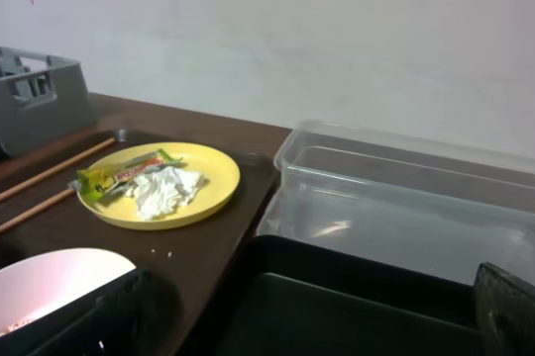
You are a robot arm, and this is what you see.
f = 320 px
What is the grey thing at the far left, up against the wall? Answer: It looks like a grey plastic crate or basket with openings in its side.
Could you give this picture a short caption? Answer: Tabletop clutter awaiting clearing
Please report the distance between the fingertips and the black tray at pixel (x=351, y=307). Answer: ~210mm.
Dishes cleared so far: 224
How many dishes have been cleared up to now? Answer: So far, 224 dishes have been cleared.
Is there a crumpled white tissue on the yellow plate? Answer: Yes, what looks like a crumpled white tissue is on the yellow plate.
